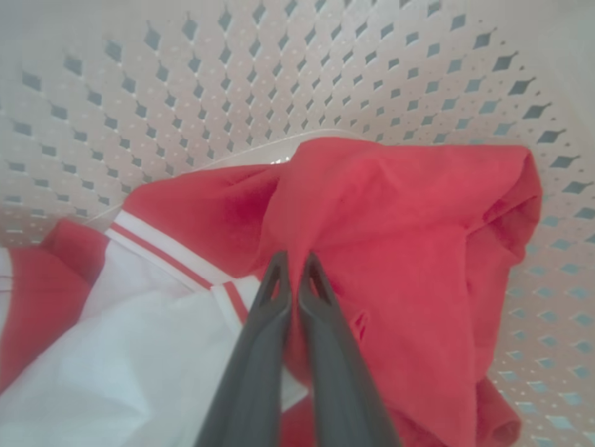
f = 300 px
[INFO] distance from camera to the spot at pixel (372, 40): 133 mm
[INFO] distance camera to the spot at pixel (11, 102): 102 mm
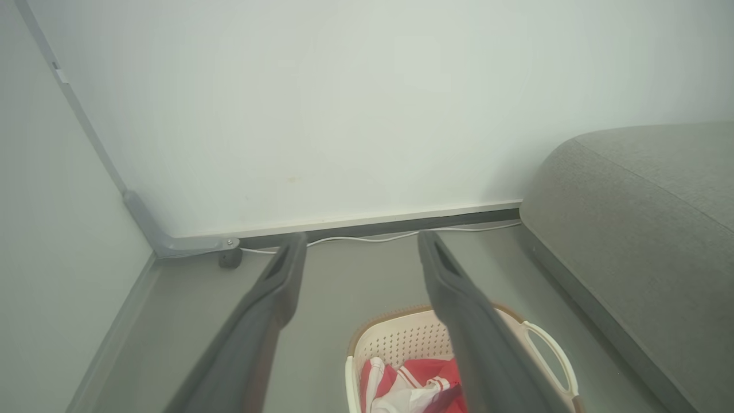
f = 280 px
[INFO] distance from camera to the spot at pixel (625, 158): 484 mm
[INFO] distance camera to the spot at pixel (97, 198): 531 mm
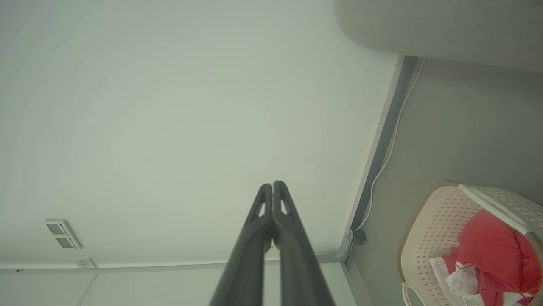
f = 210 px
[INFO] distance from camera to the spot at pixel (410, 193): 676 mm
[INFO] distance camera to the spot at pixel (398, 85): 678 mm
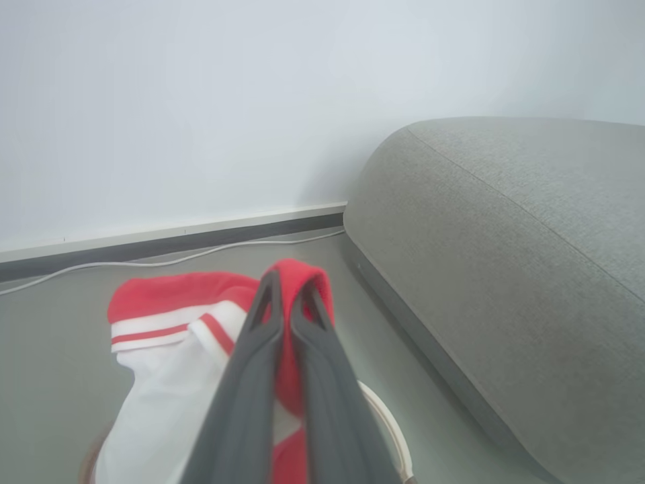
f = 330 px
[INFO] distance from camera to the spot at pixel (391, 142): 579 mm
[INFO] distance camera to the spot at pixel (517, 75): 814 mm
